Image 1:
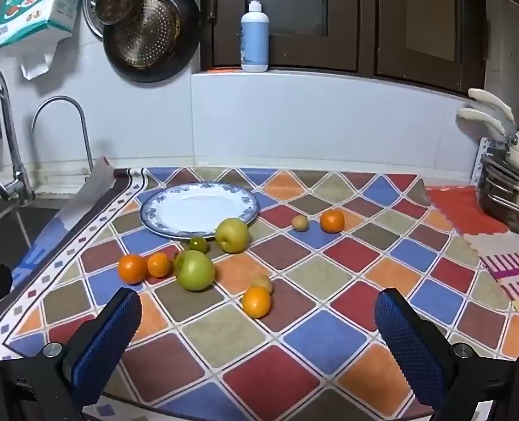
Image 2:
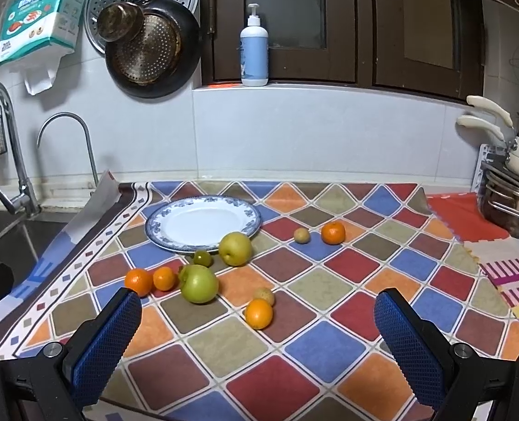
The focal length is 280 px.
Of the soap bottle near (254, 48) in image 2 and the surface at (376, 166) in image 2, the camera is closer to the soap bottle near (254, 48) in image 2.
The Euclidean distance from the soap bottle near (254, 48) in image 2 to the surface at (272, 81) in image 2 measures 0.10 m.
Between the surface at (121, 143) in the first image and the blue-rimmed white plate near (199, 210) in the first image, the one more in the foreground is the blue-rimmed white plate near (199, 210) in the first image.
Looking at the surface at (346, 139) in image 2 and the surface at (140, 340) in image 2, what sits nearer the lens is the surface at (140, 340) in image 2.
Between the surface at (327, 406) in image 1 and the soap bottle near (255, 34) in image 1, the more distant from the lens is the soap bottle near (255, 34) in image 1.
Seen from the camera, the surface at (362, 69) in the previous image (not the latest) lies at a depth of 0.57 m.
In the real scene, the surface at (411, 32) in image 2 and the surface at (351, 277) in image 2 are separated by 0.60 m, point to point.
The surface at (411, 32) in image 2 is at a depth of 0.52 m.
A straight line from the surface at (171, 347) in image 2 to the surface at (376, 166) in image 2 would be 0.56 m long.
